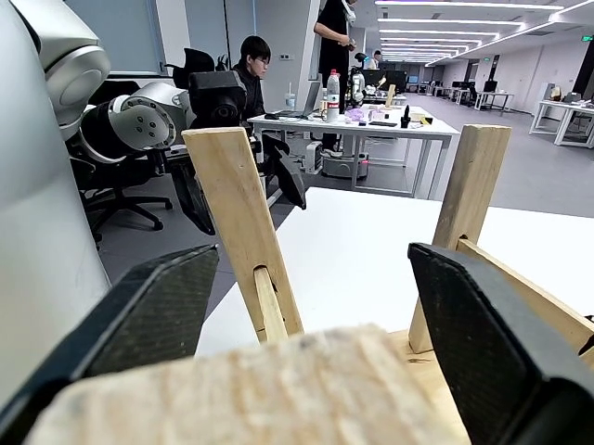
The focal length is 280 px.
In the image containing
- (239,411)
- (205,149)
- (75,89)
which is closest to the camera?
(239,411)

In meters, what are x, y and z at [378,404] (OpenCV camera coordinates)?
(0.011, 0.027, 0.045)

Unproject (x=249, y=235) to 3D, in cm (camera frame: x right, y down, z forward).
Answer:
(-3.3, 0.0, 15.9)

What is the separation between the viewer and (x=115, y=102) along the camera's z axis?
317 mm

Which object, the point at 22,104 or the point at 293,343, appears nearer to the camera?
the point at 293,343

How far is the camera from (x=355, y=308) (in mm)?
385

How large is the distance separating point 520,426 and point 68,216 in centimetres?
29.2

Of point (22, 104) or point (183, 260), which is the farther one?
point (22, 104)

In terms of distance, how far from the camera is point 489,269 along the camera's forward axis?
70mm

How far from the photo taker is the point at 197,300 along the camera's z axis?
0.290ft

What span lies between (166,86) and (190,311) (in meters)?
0.329

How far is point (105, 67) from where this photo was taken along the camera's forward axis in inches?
10.89

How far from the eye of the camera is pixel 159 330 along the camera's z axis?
69 millimetres

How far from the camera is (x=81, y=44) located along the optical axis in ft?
0.811

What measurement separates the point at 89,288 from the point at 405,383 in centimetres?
27.8

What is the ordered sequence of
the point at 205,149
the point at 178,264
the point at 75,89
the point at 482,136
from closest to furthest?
1. the point at 178,264
2. the point at 205,149
3. the point at 482,136
4. the point at 75,89

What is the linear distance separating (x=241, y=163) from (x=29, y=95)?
0.164 m

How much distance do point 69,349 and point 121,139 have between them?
35.1 cm

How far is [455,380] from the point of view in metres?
0.073

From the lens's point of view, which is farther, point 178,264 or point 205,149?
point 205,149

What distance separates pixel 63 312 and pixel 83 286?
2.8cm

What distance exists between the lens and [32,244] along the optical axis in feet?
0.618

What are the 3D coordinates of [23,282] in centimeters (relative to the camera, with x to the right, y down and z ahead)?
(-18.5, 3.0, 18.2)
